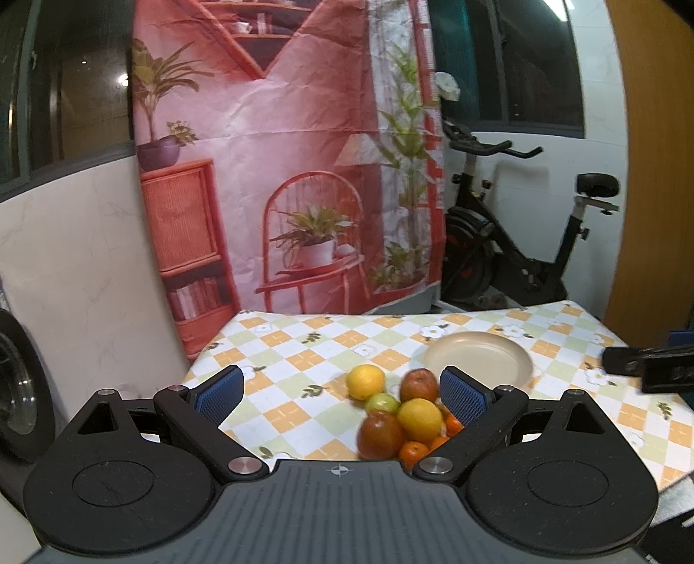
Subtracting the depth of the point at column 425, row 547 from that of the point at column 588, row 203 gives 93.3 cm.
The additional distance from the camera to the point at column 430, row 283, beyond the point at column 105, row 347, is 57.2 cm.
Between the point at column 284, row 218 and the point at column 473, row 172, the object deeper in the scene is the point at column 473, row 172.
Along the camera's viewing axis, the point at column 565, row 90 is 107.8 cm out.
The distance of the point at column 284, row 218 from the point at column 430, row 283 is about 85.8 cm.
